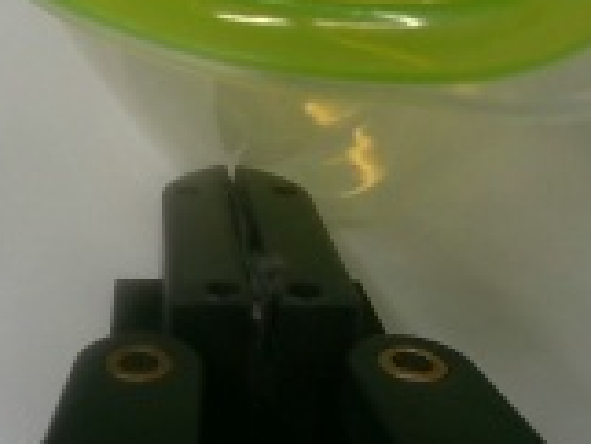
camera depth of the spot at (16, 144)	13 centimetres
depth at the spot at (313, 255)	9 centimetres
estimated depth of the spot at (581, 119)	14 centimetres
the spot at (460, 251) range from camera	13 centimetres
viewer distance to the spot at (42, 288)	12 centimetres
the spot at (423, 401) distance to camera	7 centimetres
lens-to-spot at (515, 196) distance	13 centimetres
real distance the spot at (313, 255) to the spot at (423, 401)	2 centimetres
